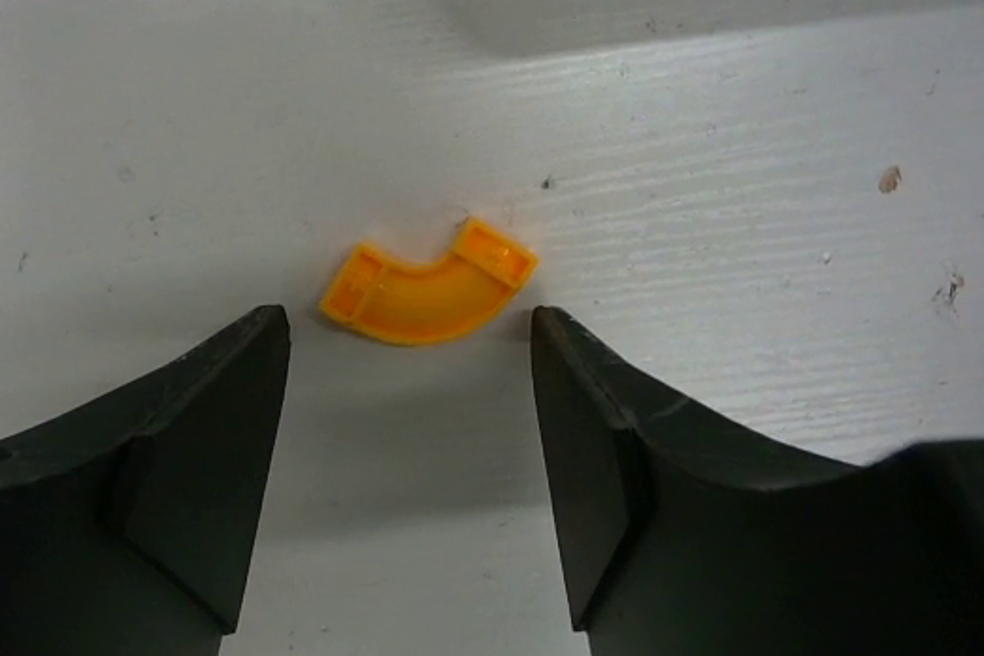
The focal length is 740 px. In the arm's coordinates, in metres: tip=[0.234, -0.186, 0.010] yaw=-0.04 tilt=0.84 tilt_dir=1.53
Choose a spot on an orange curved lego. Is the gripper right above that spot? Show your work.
Orange curved lego: pixel (398, 302)
Spot straight below the gripper: (418, 322)
Error right in the image ≈ -0.004 m
Error up in the image ≈ 0.004 m
Image right, in the arm's axes = (cos(yaw), sin(yaw)) = (cos(-0.04), sin(-0.04)) = (0.999, -0.040)
Image up, in the arm's axes = (-sin(yaw), cos(yaw)) = (0.040, 0.999)
Move = error right × image right + error up × image up = -0.004 × (0.999, -0.040) + 0.004 × (0.040, 0.999) = (-0.004, 0.004) m
Target = tip + move = (0.234, -0.186) + (-0.004, 0.004) = (0.230, -0.182) m
Length of the move = √((-0.004)² + 0.004²) = 0.006 m
Lined up (within 0.02 m)? 0.006 < 0.02, so yes
